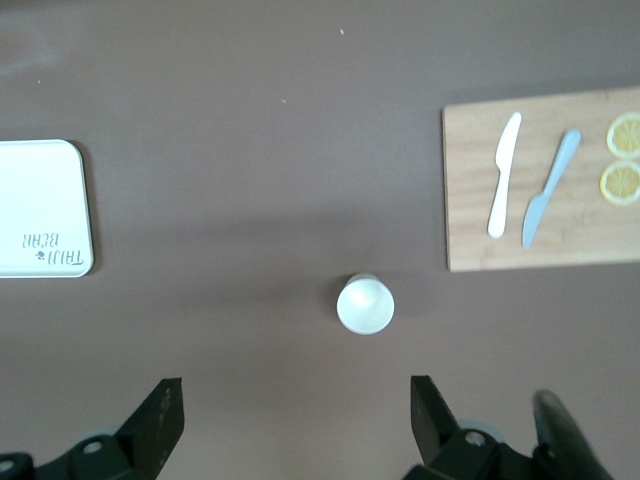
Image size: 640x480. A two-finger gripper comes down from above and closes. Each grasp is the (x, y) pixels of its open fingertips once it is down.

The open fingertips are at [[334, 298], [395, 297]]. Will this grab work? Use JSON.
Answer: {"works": true}

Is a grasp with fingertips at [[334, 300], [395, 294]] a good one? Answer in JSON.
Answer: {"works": true}

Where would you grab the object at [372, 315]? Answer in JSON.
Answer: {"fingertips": [[334, 300], [395, 294]]}

